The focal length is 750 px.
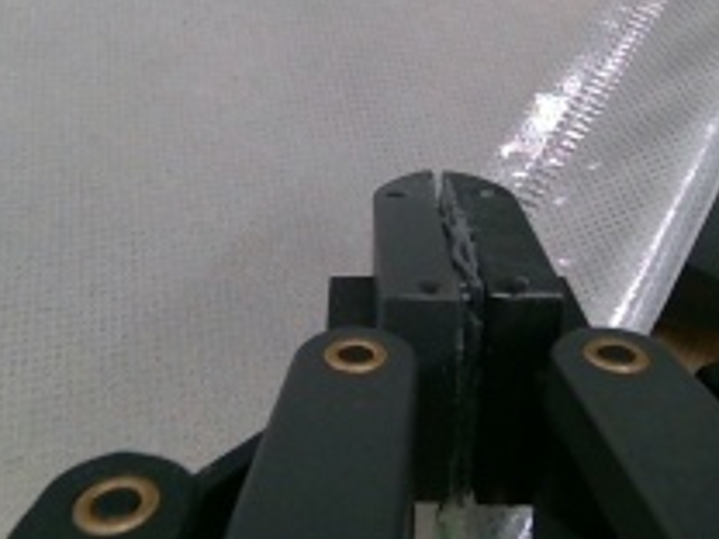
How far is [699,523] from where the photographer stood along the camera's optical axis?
0.054 metres

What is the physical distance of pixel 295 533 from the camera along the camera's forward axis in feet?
0.183

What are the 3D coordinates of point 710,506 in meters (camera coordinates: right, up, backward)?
(0.026, -0.017, -0.056)

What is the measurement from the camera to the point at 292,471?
0.061 m

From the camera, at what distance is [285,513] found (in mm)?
57

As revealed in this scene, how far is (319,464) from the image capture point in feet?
0.204

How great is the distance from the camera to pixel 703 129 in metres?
0.109

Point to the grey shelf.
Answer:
(29,88)

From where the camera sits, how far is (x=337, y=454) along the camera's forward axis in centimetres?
6.3

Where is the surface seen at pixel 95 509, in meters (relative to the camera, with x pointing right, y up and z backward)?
(-0.021, -0.019, -0.061)

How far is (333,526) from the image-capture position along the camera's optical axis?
5.6 cm
